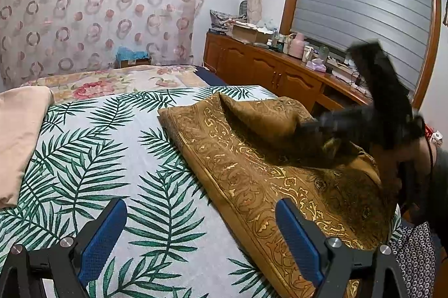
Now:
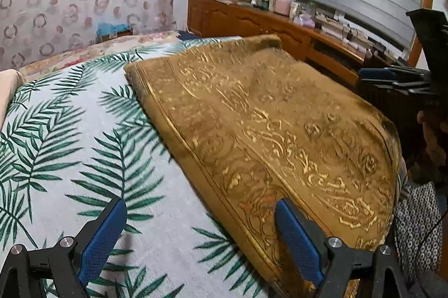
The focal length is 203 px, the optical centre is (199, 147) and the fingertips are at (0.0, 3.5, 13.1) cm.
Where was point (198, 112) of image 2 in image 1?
[232, 167]
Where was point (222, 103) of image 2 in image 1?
[248, 160]
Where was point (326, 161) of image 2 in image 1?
[330, 211]
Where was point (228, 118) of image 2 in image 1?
[258, 172]
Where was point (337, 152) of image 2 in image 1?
[340, 203]
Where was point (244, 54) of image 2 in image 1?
[265, 111]
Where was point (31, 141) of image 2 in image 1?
[73, 167]
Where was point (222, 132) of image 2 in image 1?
[254, 187]
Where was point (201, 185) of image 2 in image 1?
[236, 227]
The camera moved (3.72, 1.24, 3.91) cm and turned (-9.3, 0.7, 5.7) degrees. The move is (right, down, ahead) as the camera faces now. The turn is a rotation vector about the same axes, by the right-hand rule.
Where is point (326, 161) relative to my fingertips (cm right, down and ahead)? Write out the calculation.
In image 1: (330, 211)
Lens distortion: too large to triangulate
Estimated depth ≈ 16.5 cm
Right of the camera ≈ 12.1 cm
Down from the camera ≈ 1.3 cm
Offset = (right, down, depth) - fingertips = (12.1, 1.3, 16.5) - (0.0, 3.5, 13.1) = (12.1, -2.2, 3.4) cm
Between the fingers? no
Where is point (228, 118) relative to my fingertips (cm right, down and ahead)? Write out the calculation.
In image 1: (258, 172)
Lens distortion: small
With the camera's turn undone = (258, 172) rotated by (9.3, -0.7, -5.7) degrees = (256, 133)
Shift in x = 256 - 228 = 28 px
Pixels from centre = 256 - 199 = 57 px
Depth = (focal length · move right - pixels from centre · move ahead) / shift = (203 · 3.72 - 57 · 3.91) / 28 = (755.16 - 222.87) / 28 = 532.29 / 28 = 19.0 cm
Right of the camera = (x - centre x) · depth / focal length = (228 - 199) · 19.0 / 203 = 2.7 cm
Down from the camera = (y - centre y) · depth / focal length = (118 - 147) · 19.0 / 203 = -2.7 cm
Offset = (right, down, depth) - fingertips = (2.7, -2.7, 19.0) - (0.0, 3.5, 13.1) = (2.7, -6.2, 5.9) cm
Between the fingers? no
